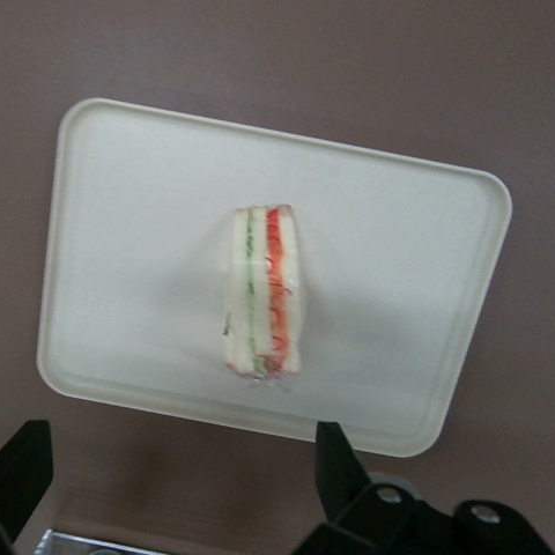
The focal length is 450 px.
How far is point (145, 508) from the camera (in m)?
0.454
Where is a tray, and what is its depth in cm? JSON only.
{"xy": [137, 220], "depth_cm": 39.1}
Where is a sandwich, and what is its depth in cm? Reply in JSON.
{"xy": [261, 295], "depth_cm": 33.7}
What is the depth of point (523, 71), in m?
0.353
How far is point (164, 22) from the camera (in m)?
0.357
